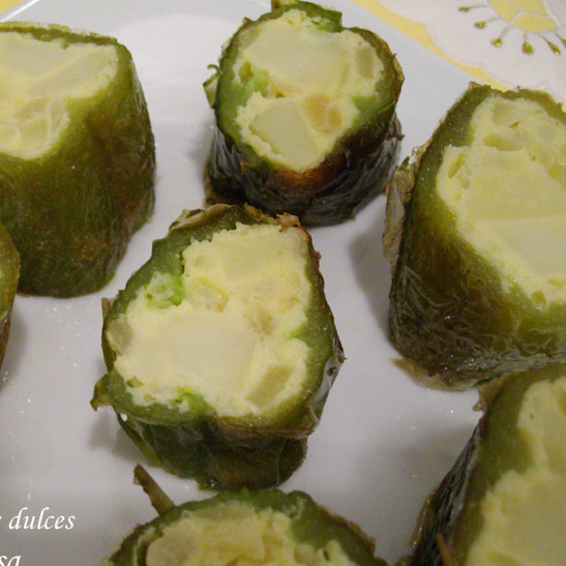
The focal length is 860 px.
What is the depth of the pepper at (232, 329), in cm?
21.5
